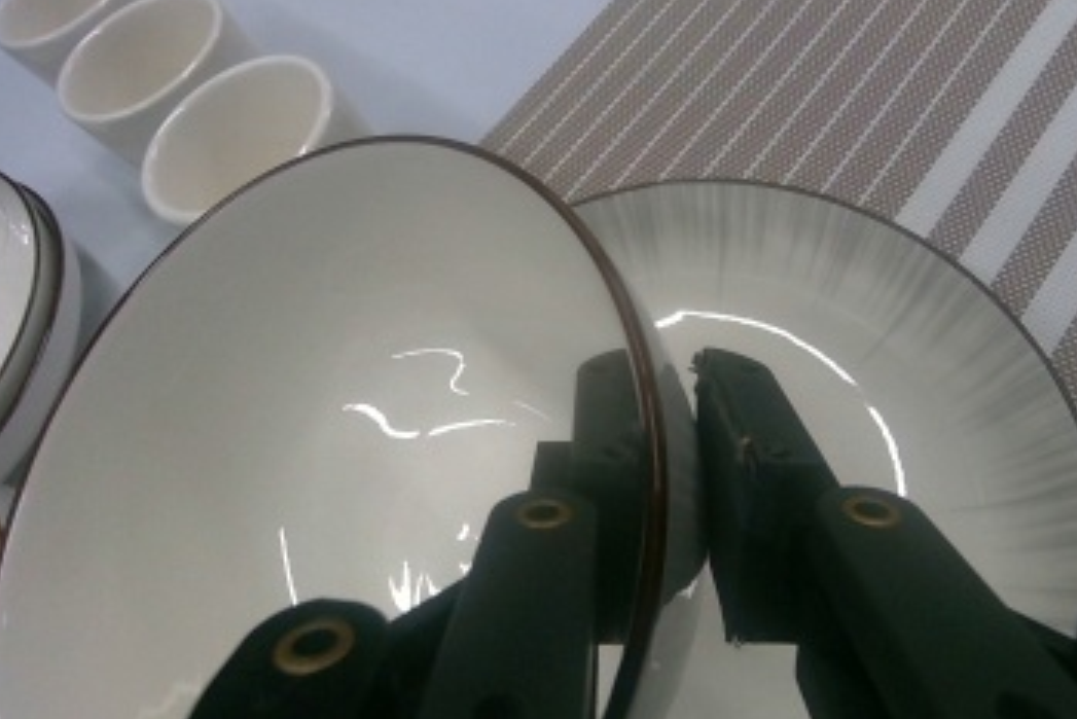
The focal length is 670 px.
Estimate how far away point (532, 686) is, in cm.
4.8
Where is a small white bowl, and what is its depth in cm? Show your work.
Pixel: (266, 112)
Endpoints: (143, 178), (331, 85)
Size in the image = √((331 - 143)² + (178 - 85)²) = 210 px
Physical size ≈ 6.2 cm
Depth = focal length × physical size / size in the image = 670 × 6.2 / 210 = 19.8 cm
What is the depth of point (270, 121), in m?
0.21
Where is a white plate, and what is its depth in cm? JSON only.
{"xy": [776, 276], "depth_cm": 19.5}
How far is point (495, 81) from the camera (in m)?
0.28
